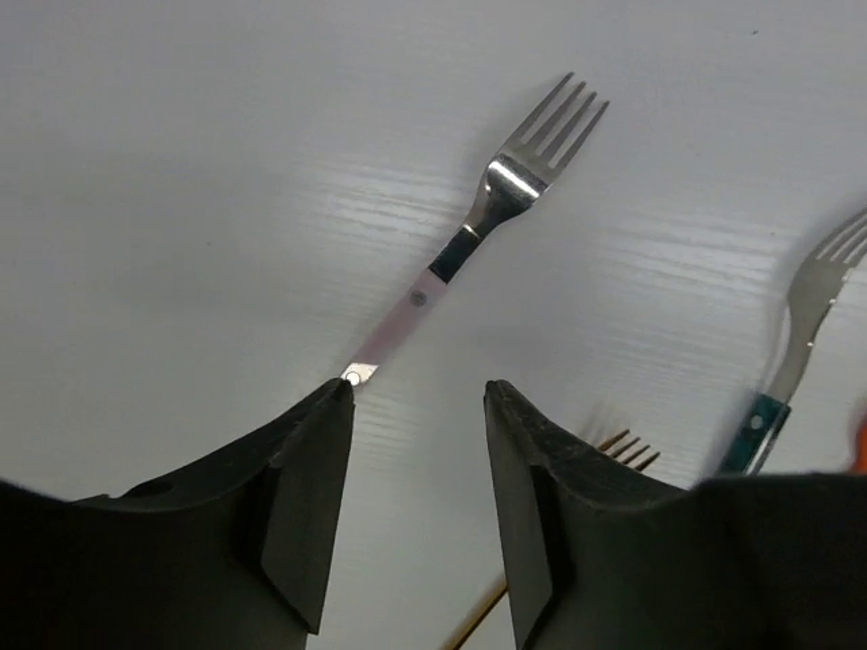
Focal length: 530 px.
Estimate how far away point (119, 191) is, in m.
0.230
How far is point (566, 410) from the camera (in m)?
0.234
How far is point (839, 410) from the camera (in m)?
0.227
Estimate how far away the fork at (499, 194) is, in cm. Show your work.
Real size ≈ 15.0 cm
Opposite edges: (351, 360), (591, 92)
Size in the image = √((591 − 351)² + (360 − 92)²) = 360 px
Depth = focal length × real size / size in the image = 530 × 15.0 / 360 = 22.1 cm
